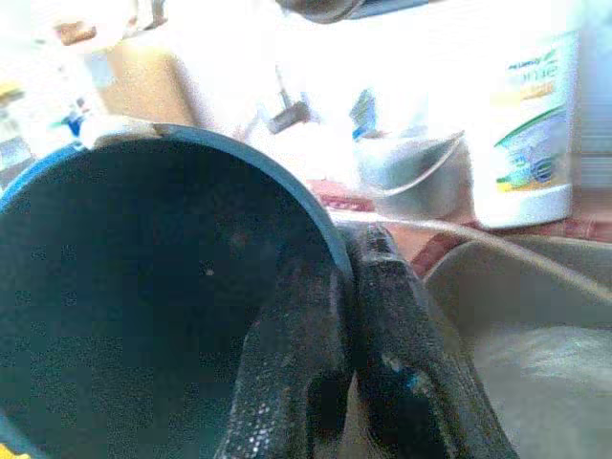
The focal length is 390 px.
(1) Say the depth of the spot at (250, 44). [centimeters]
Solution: It's roughly 58 centimeters from the lens.
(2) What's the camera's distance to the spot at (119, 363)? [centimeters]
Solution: The depth is 11 centimeters.
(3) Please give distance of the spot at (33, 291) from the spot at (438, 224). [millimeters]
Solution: It comes to 361 millimeters.
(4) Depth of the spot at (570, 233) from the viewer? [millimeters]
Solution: 338 millimeters or so.
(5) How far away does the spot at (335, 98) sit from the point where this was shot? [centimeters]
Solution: Roughly 53 centimeters.
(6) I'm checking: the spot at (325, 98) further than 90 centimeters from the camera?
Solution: No
